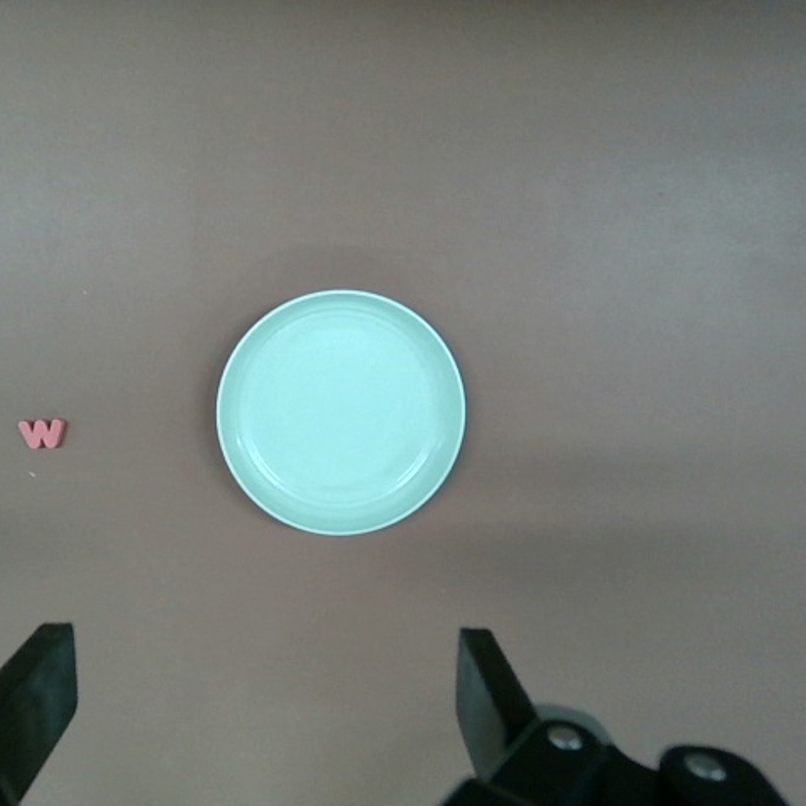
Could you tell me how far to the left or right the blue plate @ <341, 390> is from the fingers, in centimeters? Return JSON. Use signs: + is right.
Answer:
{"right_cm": 3.6}
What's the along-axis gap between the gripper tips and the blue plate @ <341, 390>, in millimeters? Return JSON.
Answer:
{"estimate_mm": 378}
